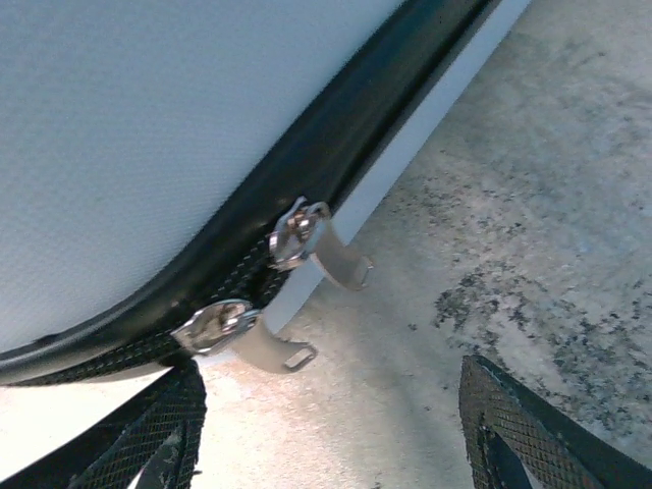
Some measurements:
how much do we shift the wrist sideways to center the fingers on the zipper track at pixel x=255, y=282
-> Left 1.8 cm.
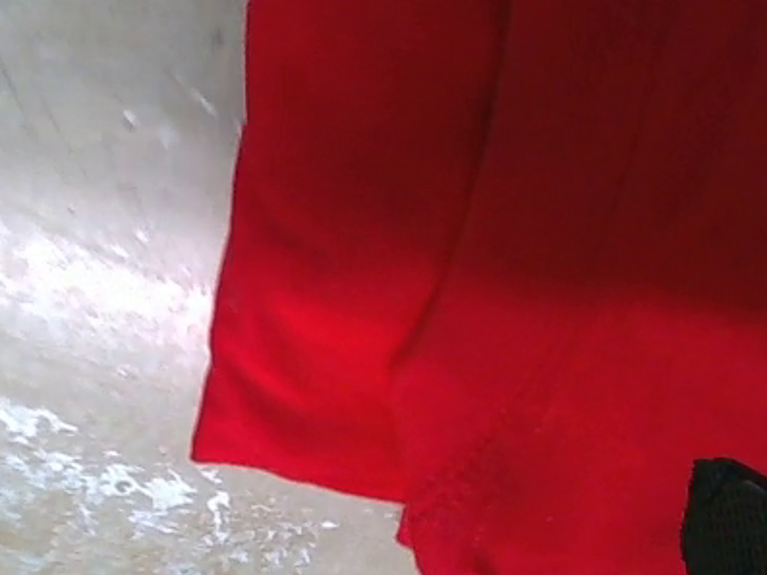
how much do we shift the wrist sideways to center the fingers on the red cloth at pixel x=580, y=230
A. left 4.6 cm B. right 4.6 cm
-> B
